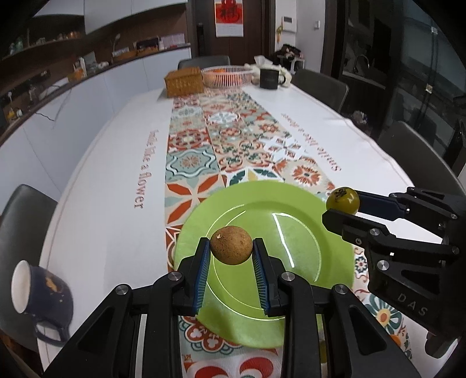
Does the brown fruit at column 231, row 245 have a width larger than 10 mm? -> yes
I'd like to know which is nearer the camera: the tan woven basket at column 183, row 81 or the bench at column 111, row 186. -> the bench
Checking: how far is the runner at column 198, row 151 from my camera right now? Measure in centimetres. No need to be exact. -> about 36 cm
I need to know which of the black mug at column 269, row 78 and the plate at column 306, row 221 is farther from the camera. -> the black mug
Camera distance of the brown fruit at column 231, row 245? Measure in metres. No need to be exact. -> about 0.10 m
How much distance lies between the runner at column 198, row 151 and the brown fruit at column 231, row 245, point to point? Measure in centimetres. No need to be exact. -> about 29 cm
